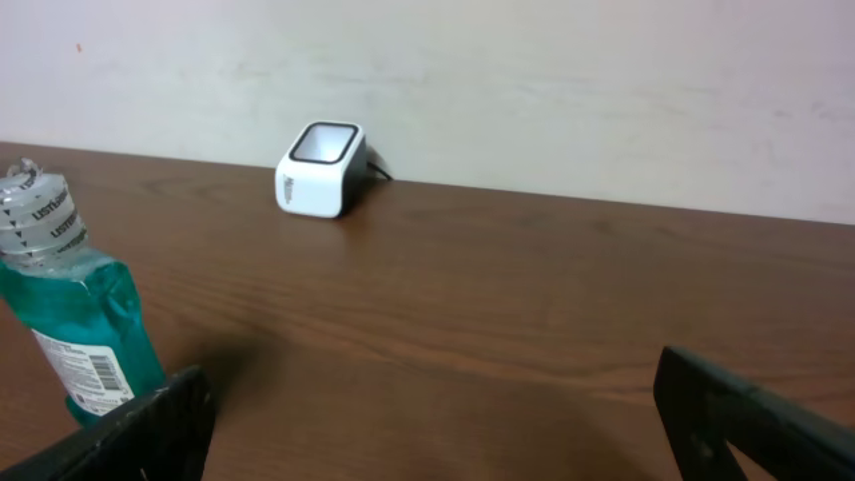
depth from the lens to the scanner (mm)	495
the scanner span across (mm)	116
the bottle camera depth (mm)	204
